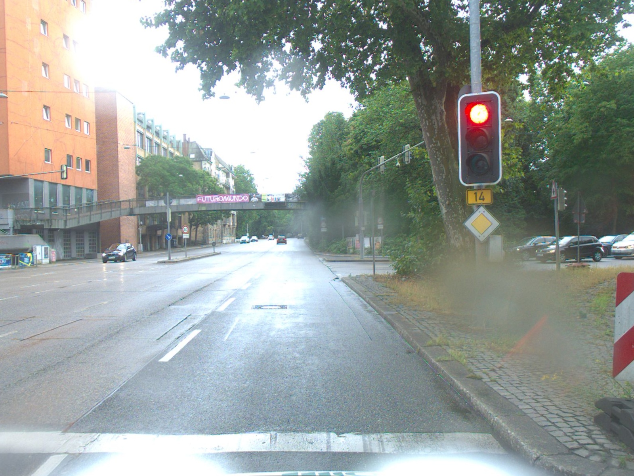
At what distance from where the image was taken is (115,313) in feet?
44.2

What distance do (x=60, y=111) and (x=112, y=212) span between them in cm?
1099

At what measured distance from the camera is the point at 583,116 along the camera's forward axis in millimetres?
58179

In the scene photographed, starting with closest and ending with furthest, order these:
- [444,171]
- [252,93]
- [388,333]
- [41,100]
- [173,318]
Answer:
[388,333], [173,318], [444,171], [252,93], [41,100]

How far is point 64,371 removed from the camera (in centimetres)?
734

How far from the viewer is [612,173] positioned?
5495 centimetres

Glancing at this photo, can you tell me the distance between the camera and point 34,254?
154ft

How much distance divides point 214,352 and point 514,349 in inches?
154

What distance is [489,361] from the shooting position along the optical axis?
7.52m

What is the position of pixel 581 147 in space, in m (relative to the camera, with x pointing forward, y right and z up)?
(66.04, 27.03, 8.79)

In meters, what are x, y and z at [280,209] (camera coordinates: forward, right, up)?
(76.66, -4.35, 3.25)

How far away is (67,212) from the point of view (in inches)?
2258

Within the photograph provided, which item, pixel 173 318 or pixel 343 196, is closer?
pixel 173 318

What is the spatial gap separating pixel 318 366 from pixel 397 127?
163 feet

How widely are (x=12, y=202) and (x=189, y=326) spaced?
5312cm

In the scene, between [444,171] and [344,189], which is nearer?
[444,171]

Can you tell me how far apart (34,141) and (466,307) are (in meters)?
55.0

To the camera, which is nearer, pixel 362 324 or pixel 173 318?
pixel 362 324

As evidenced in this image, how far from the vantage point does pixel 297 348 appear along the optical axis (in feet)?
29.6

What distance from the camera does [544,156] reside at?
6636 centimetres

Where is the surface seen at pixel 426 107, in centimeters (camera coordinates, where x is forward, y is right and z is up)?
(2294, 391, 444)

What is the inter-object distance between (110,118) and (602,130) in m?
54.2

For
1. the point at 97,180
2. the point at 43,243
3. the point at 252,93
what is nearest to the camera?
the point at 252,93
